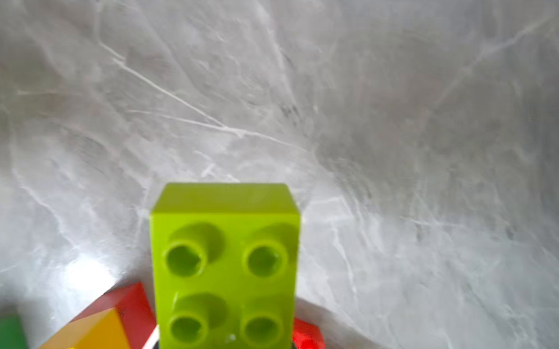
Estimate the distance from the camera to the surface at column 7, row 289. Answer in a sentence.
Answer:
I'd estimate 18.5 centimeters.
Please report the distance between the lens and the surface at column 460, row 238. Answer in a sentence.
Answer:
It's roughly 20.6 centimeters from the lens.
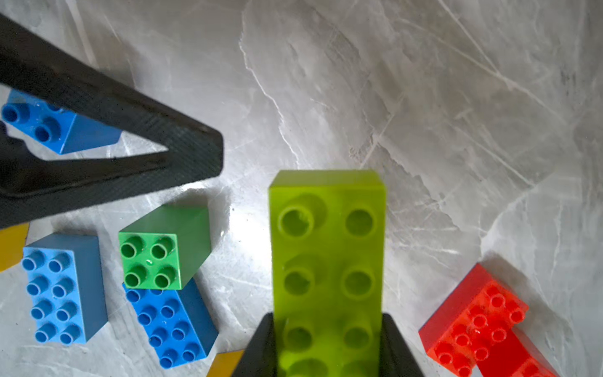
Estimate the distance from the camera to the surface at column 316, row 193. Answer in a sentence.
Answer:
I'd estimate 7.5 centimeters.
Please report the distance between the lens and the surface at column 121, row 212. Answer in a sentence.
Answer:
It's roughly 20.3 centimeters from the lens.
